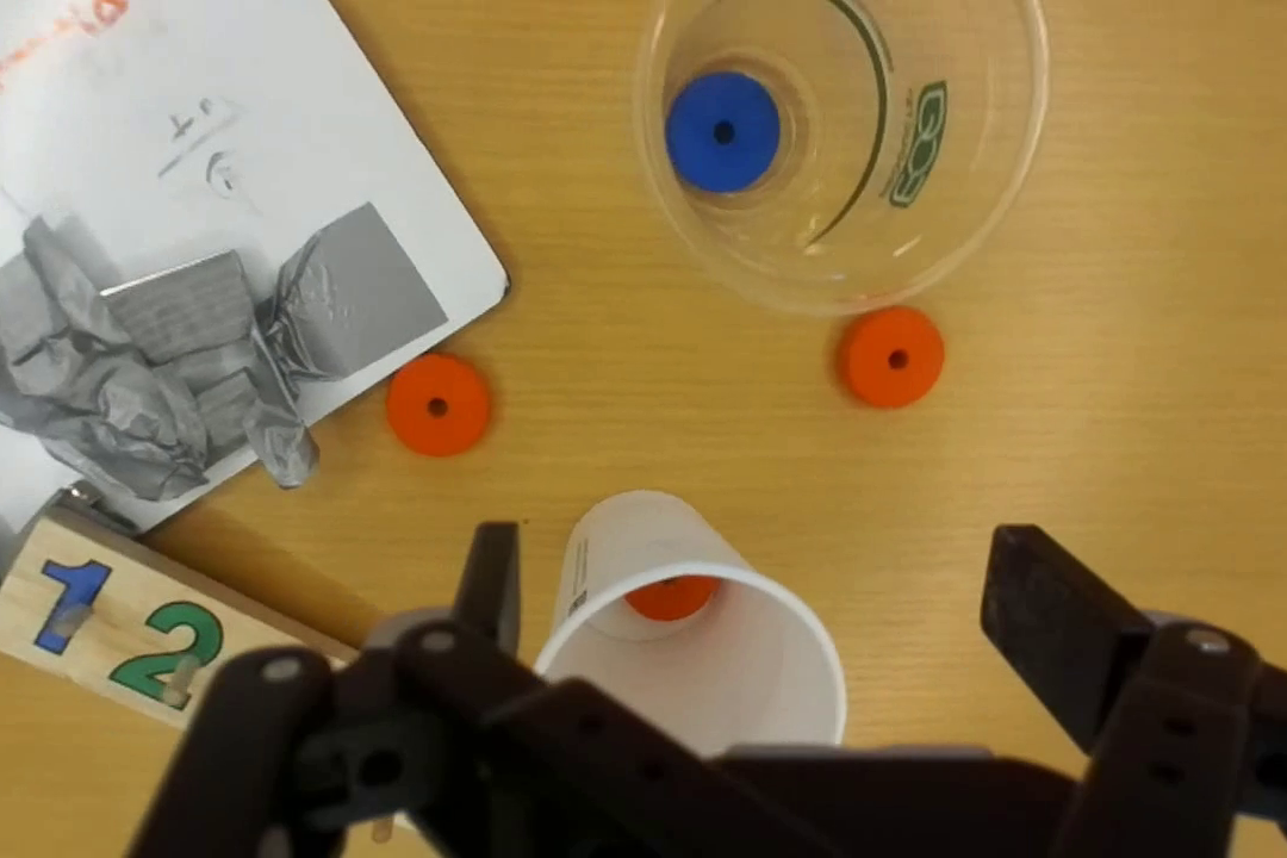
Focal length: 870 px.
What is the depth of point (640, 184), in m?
0.300
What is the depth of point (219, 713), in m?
0.099
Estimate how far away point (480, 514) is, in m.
0.328
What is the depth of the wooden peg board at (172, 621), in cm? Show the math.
Physical size ≈ 5.3 cm
Opposite edges: (129, 708), (196, 574)
Apparent size = √((196 − 129)² + (708 − 574)²) = 150 px
Depth = focal length × physical size ÷ apparent size = 870 × 5.3 ÷ 150 = 30.7 cm
